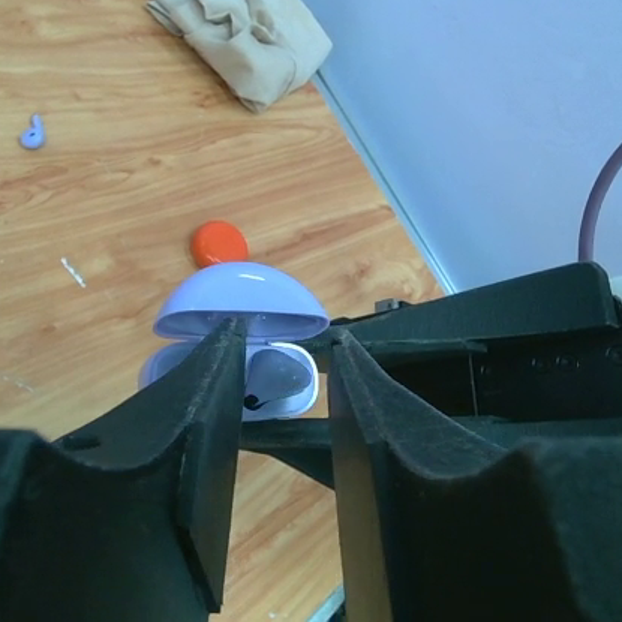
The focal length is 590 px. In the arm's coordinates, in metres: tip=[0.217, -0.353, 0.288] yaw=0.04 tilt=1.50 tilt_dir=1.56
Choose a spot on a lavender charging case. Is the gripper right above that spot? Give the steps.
Lavender charging case: at (282, 311)
Going straight down, the gripper lands at: (32, 521)
Gap right in the image ≈ -0.003 m
Gap up in the image ≈ 0.005 m
Image right, in the arm's axes = (cos(yaw), sin(yaw)) = (cos(0.04), sin(0.04)) = (0.999, 0.040)
Image up, in the arm's axes = (-sin(yaw), cos(yaw)) = (-0.040, 0.999)
Move = gap right * image right + gap up * image up = -0.003 * (0.999, 0.040) + 0.005 * (-0.040, 0.999) = (-0.003, 0.005) m
Goal = tip + move = (0.217, -0.353) + (-0.003, 0.005) = (0.214, -0.348) m
Length of the move = sqrt((-0.003)^2 + 0.005^2) = 0.006 m
Lined up (within 0.02 m)? 0.006 < 0.02, so yes
